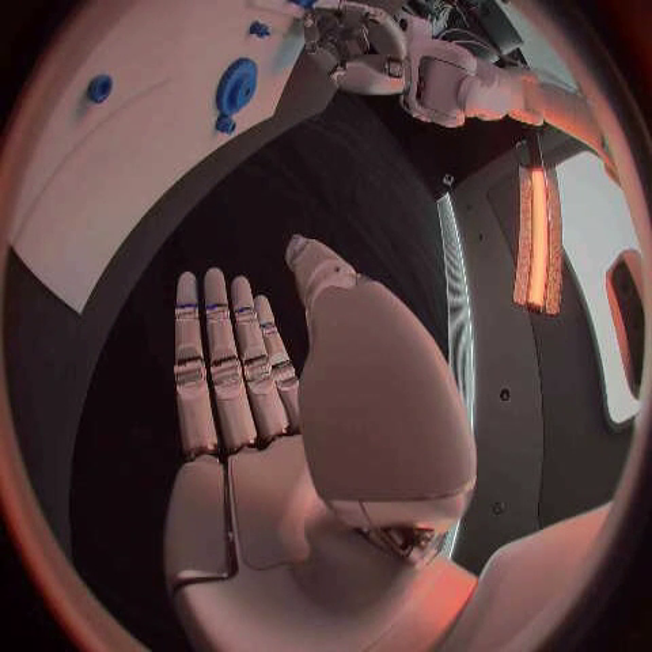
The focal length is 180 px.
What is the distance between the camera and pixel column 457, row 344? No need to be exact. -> It's about 1.25 metres away.
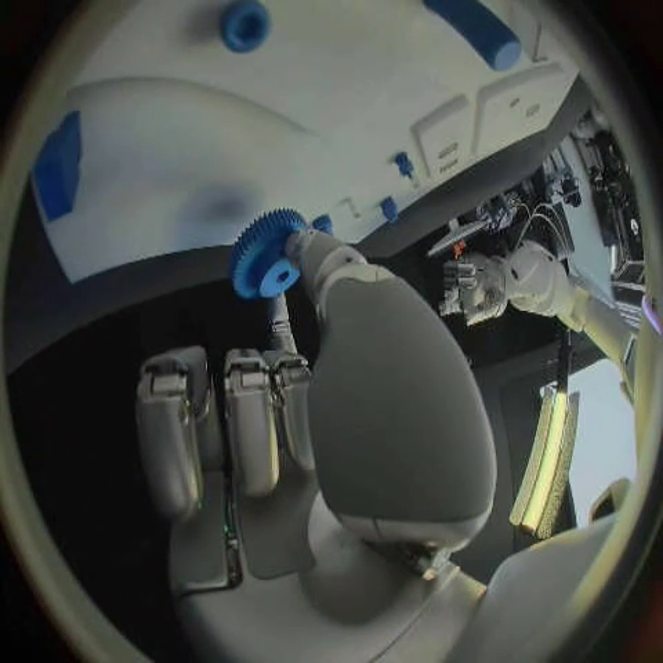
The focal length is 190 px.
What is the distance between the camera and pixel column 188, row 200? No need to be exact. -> It's about 0.09 metres away.
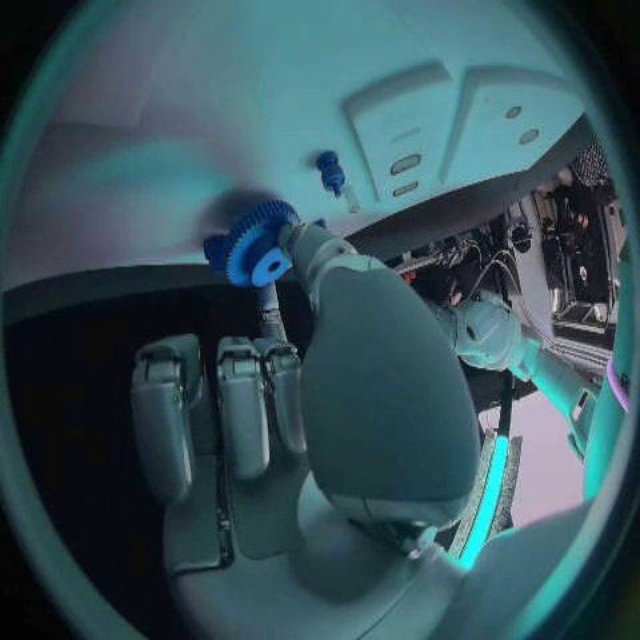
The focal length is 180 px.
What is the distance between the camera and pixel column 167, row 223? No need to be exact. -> It's about 0.08 metres away.
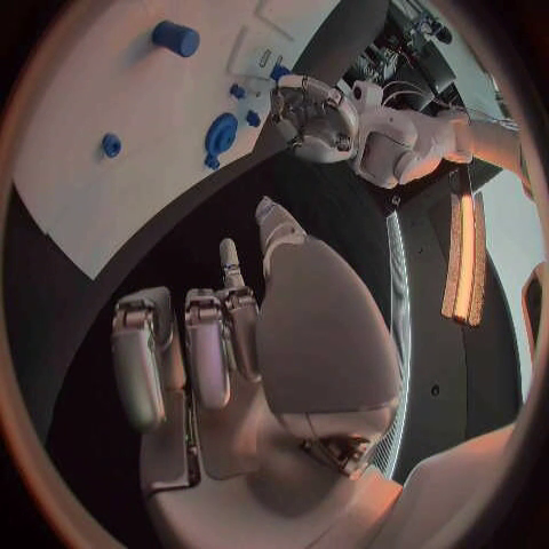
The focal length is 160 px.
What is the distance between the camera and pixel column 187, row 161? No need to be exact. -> It's about 0.18 metres away.
